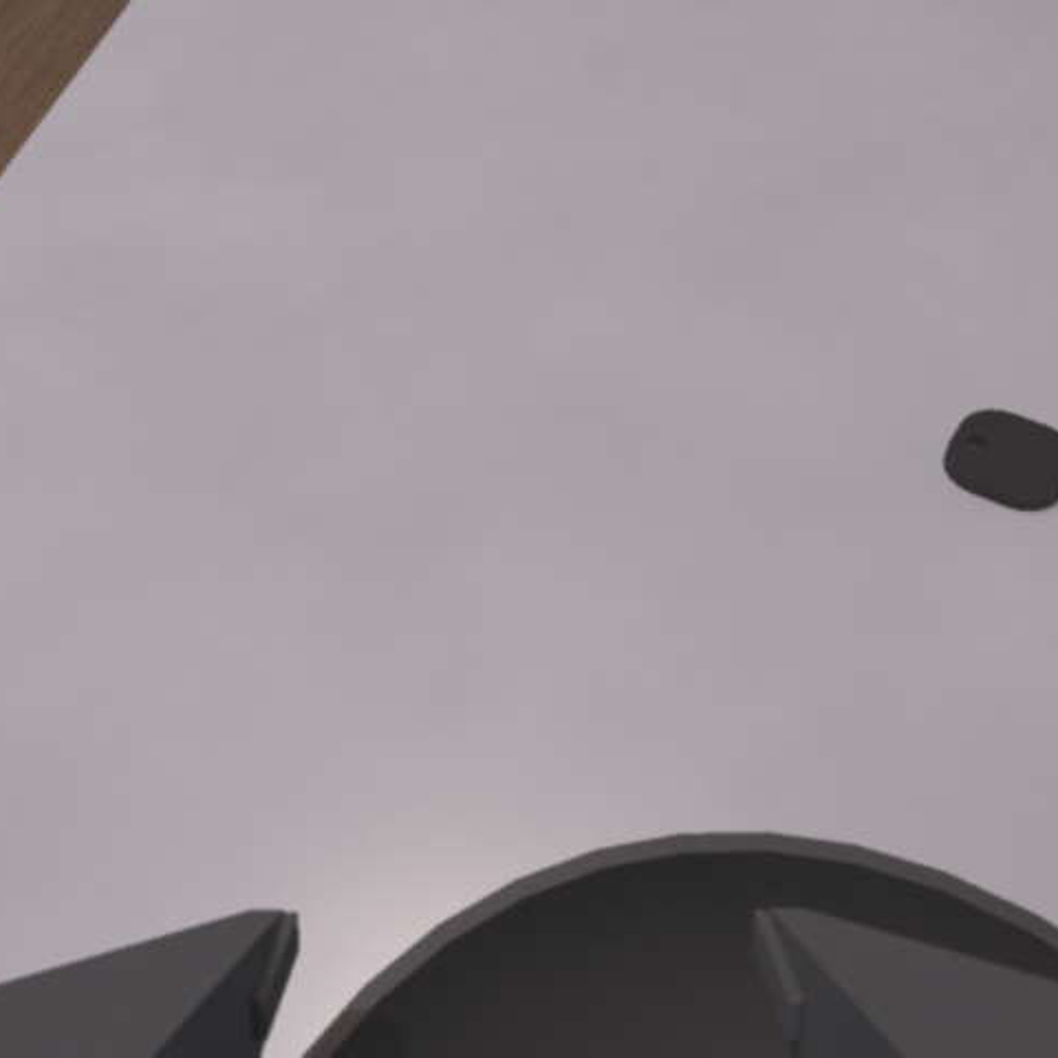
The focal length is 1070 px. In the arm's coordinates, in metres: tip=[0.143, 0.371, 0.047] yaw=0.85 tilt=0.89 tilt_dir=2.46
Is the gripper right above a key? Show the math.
Key: at (1039, 470)
Where the gripper would land, going straight down: (542, 1045)
Gap right in the image ≈ 0.114 m
Gap up in the image ≈ 0.124 m
Image right, in the arm's axes = (cos(yaw), sin(yaw)) = (cos(0.85), sin(0.85)) = (0.660, 0.751)
Image up, in the arm's axes = (-sin(yaw), cos(yaw)) = (-0.751, 0.660)
Move = gap right * image right + gap up * image up = 0.114 * (0.660, 0.751) + 0.124 * (-0.751, 0.660) = (-0.018, 0.167) m
Target = tip + move = (0.143, 0.371) + (-0.018, 0.167) = (0.125, 0.538) m
Distance to move = sqrt((-0.018)^2 + 0.167^2) = 0.168 m
Lined up (within 0.02 m)? 0.168 >= 0.02, so no
